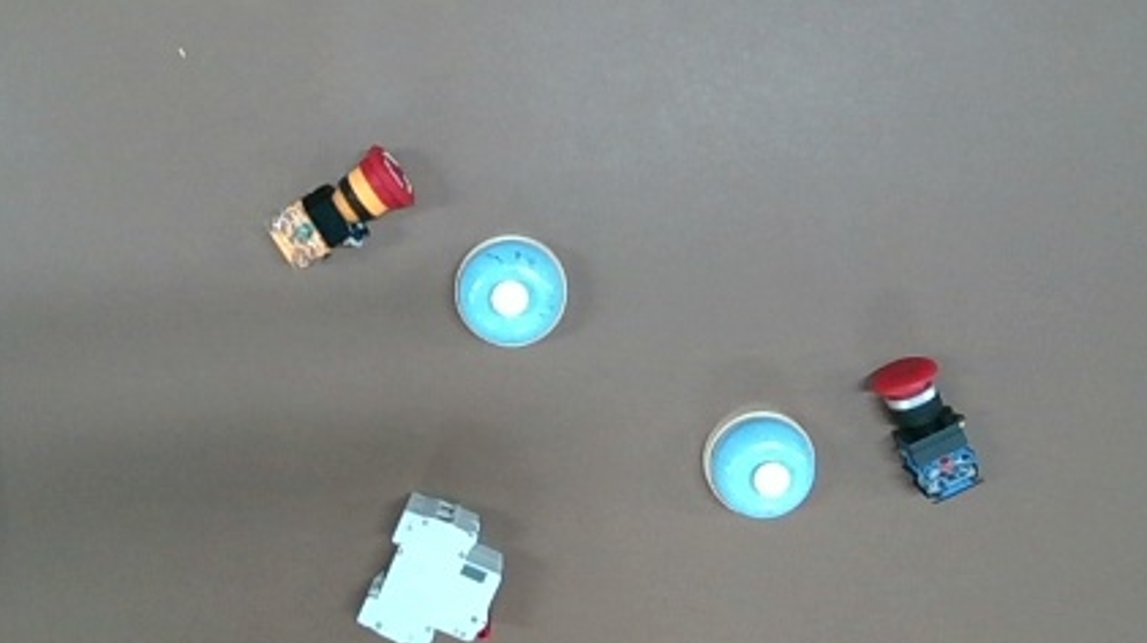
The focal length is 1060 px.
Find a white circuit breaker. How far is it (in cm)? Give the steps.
Position in the image: (440, 578)
Edge pixels: (393, 559), (491, 601)
Size in the image = √((491 − 393)² + (601 − 559)²) = 107 px
Real size ≈ 6.0 cm
Depth = focal length × real size / size in the image = 1060 × 6.0 / 107 = 59.4 cm
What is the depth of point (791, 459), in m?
0.593
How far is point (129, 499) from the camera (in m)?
0.624
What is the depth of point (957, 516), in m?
0.627
